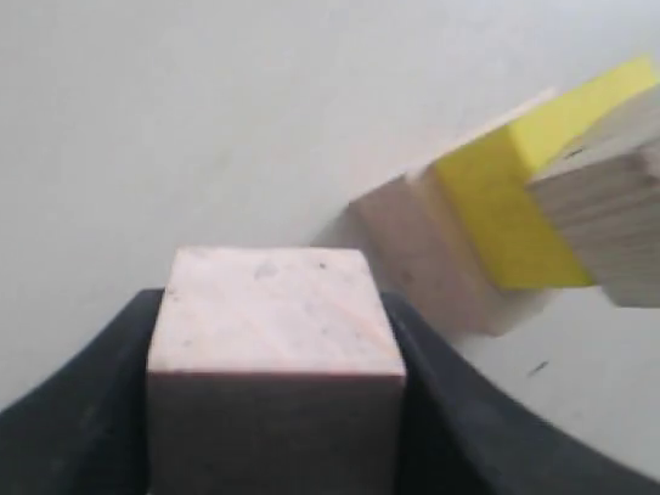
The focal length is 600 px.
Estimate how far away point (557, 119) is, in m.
0.207
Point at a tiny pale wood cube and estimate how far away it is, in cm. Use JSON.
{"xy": [277, 373], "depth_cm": 8.5}
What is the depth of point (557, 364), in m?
0.340
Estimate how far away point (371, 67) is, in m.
0.350
